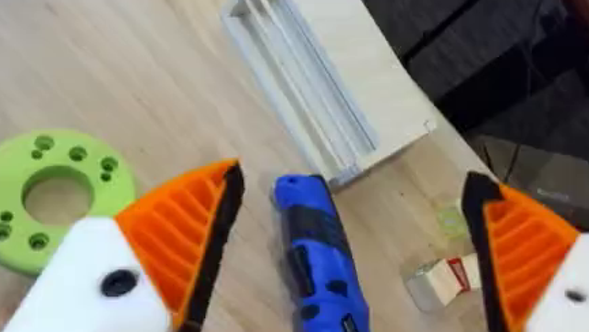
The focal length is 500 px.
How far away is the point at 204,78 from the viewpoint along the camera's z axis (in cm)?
40.9

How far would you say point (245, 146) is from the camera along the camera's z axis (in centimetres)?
40.2

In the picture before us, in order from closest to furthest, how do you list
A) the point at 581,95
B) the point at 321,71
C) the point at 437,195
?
1. the point at 321,71
2. the point at 437,195
3. the point at 581,95

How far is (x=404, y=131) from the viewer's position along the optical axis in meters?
0.415

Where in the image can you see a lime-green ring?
(44, 199)

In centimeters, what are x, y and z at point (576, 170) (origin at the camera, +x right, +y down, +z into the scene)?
(116.9, 2.1, 196.9)

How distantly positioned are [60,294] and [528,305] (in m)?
0.136

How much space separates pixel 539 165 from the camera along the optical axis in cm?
186.2

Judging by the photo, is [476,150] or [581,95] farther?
[581,95]

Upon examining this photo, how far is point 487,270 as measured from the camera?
6.36 inches

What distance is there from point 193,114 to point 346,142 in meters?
0.121

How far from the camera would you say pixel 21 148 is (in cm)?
31.0

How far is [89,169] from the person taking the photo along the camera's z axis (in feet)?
1.056

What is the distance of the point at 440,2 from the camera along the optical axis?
217.4 centimetres

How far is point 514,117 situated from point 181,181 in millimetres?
2198

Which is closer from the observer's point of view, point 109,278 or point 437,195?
point 109,278

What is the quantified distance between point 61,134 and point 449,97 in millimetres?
1399

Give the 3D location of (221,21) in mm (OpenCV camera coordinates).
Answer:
(-63, -126, 438)

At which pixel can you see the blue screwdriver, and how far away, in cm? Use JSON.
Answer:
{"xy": [324, 255], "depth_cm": 35.5}
